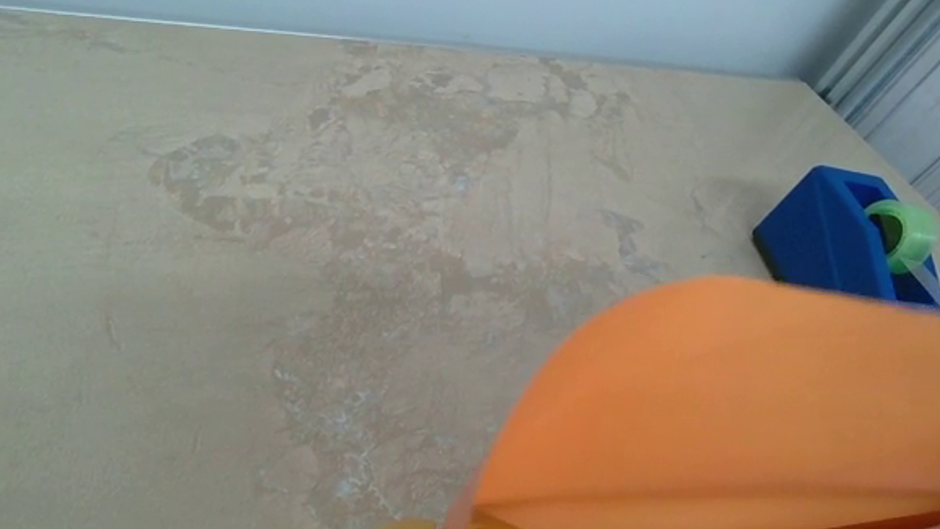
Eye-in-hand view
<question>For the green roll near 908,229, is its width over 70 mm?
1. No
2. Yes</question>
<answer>1</answer>
